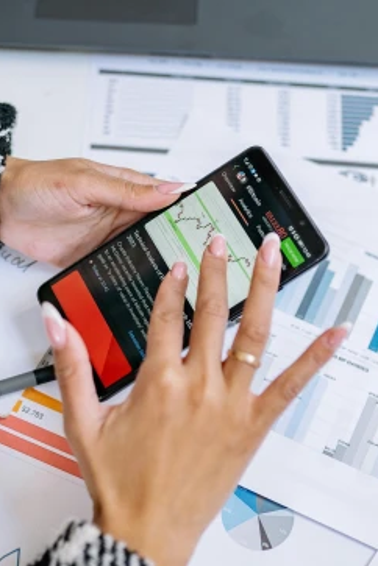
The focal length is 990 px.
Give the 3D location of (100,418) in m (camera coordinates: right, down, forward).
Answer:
(-0.06, 0.08, 0.62)

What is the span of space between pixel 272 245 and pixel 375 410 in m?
0.13

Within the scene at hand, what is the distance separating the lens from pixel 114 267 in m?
0.68

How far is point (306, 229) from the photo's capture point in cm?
69

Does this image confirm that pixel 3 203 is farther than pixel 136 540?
Yes

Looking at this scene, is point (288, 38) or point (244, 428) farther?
point (288, 38)

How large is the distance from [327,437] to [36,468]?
0.19 metres

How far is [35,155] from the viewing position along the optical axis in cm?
75

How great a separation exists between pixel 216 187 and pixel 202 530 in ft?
0.78

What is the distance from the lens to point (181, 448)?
604mm

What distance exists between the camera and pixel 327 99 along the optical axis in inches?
30.9

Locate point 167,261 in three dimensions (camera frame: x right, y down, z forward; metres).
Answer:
(-0.01, -0.02, 0.68)

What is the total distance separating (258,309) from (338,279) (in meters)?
0.10

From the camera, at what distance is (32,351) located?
0.68 meters

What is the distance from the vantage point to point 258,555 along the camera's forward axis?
638mm

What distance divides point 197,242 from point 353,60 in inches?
8.2

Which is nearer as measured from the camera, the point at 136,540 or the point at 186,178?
the point at 136,540

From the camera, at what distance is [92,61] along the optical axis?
0.79 meters

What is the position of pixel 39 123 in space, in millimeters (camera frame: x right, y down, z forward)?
(-117, -125, 765)

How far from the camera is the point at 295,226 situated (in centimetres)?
69

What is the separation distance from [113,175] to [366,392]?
23 cm
